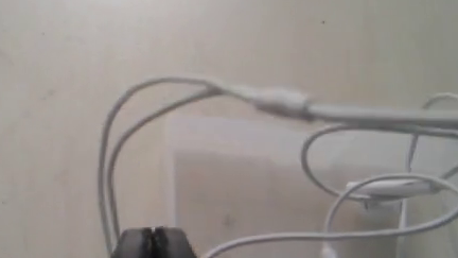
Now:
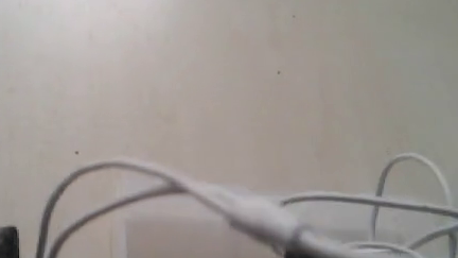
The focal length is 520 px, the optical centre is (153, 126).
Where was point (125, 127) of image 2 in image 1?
[172, 70]
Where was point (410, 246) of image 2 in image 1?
[444, 176]
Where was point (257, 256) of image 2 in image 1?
[294, 184]
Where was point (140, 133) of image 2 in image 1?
[186, 74]
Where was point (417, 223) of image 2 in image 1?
[450, 151]
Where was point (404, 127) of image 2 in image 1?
[444, 67]
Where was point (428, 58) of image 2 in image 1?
out of view
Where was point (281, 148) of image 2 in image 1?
[320, 87]
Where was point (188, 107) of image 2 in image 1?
[230, 51]
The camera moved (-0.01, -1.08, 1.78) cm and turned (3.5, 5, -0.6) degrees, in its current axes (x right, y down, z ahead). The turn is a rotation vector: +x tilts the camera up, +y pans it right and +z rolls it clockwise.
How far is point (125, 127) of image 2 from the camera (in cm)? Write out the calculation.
Match in image 1: (172, 70)
Lens distortion: small
With the camera's turn undone = (172, 70) rotated by (-3.5, -5, 0.6) degrees = (127, 102)
Parallax in y = 102 - 127 = -25 px
Pixels from centre = 102 - 126 = -24 px
Depth = (focal length × move down - pixels from centre × move ahead) / parallax = (520 × (-1.08) - (-24) × 1.78) / (-25) = (-561.6 - (-42.72)) / (-25) = -518.88 / (-25) = 20.8 cm
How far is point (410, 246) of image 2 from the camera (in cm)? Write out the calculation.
Match in image 1: (444, 176)
Lens distortion: small
With the camera's turn undone = (444, 176) rotated by (-3.5, -5, 0.6) degrees = (388, 208)
Parallax in y = 208 - 246 = -38 px
Pixels from centre = 208 - 126 = 82 px
Depth = (focal length × move down - pixels from centre × move ahead) / parallax = (520 × (-1.08) - 82 × 1.78) / (-38) = (-561.6 - 145.96) / (-38) = -707.56 / (-38) = 18.6 cm
